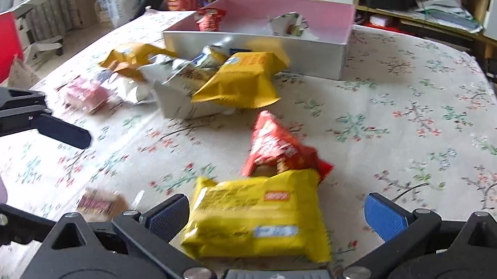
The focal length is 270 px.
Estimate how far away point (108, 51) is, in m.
0.446
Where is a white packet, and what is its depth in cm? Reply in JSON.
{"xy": [290, 24], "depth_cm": 32.8}
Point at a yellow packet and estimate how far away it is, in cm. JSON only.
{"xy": [257, 220], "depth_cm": 14.4}
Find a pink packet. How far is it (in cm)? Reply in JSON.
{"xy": [86, 93], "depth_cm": 27.6}
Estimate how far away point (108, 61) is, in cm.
33.2
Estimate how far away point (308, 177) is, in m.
0.172
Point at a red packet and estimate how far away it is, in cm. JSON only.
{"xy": [275, 147], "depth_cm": 18.3}
